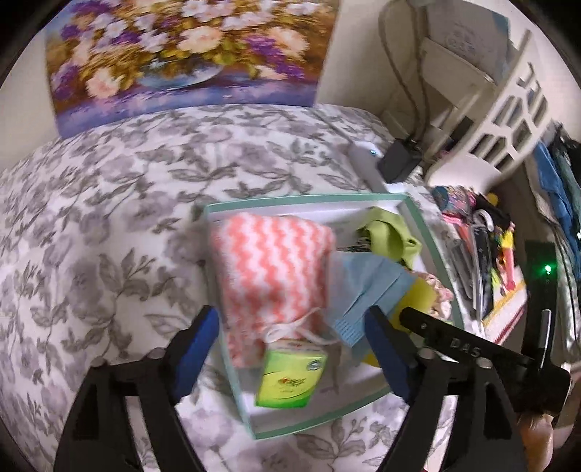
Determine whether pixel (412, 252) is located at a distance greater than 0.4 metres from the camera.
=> No.
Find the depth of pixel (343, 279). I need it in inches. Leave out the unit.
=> 6.9
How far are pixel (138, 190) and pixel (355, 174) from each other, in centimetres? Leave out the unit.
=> 32.5
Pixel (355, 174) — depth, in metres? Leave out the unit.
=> 0.336
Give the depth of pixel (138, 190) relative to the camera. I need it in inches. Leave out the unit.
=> 9.4
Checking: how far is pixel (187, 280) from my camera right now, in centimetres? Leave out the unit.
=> 21.0
